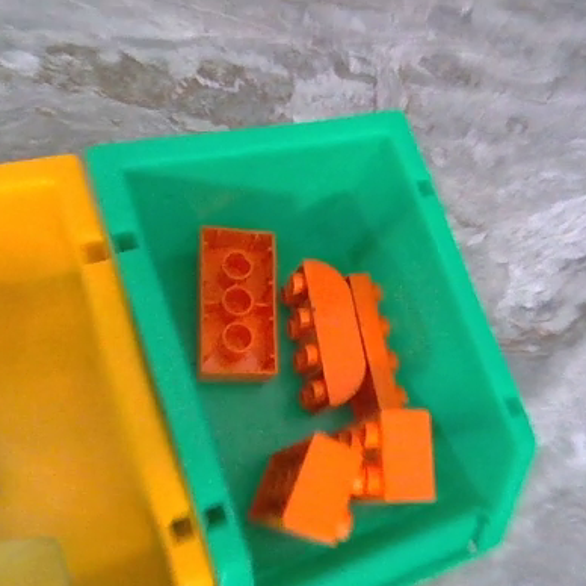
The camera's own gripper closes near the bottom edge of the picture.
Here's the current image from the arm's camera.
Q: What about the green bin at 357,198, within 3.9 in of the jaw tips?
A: no
